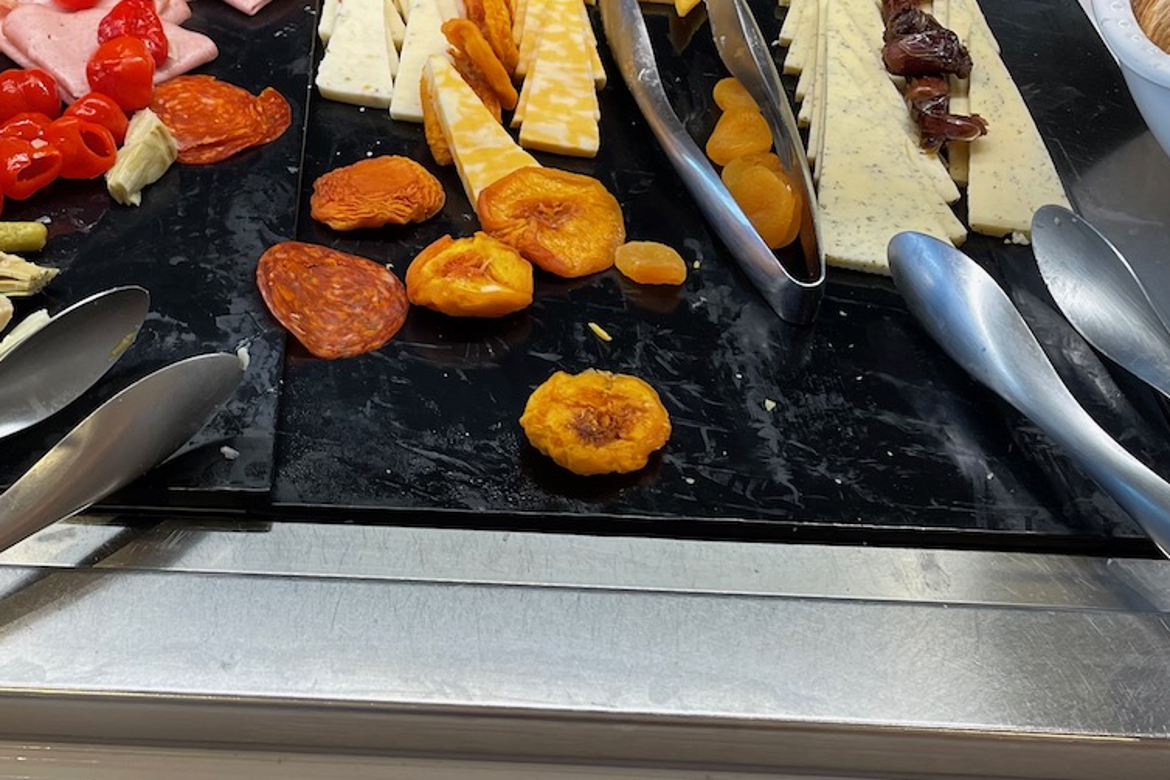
| measured distance the sliced ham seen at (79, 37) to the dried apricot seen at (596, 422) (millimeters) | 304 |
| depth of the dried apricot seen at (596, 422) (millimeters) | 652 |
| distance from camera to the sliced ham seen at (79, 37) (millimeters) | 850 |
| range to pixel (44, 279) (millimeters) | 716 |
